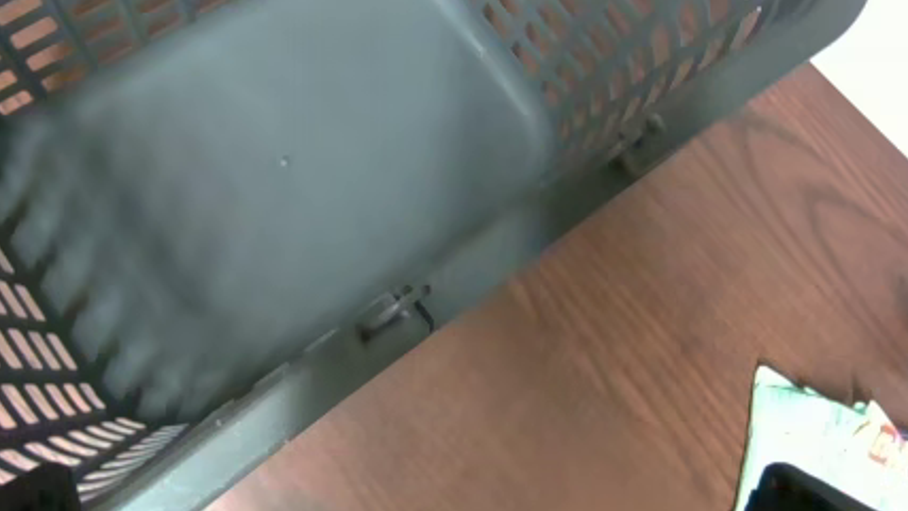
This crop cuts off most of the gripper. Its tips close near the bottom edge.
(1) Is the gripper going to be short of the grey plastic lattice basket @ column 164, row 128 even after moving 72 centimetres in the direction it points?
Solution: Nope
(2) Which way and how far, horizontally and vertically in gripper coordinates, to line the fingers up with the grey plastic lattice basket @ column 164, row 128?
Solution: Left: 16.5 centimetres, down: 5.3 centimetres
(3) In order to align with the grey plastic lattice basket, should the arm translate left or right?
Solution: left
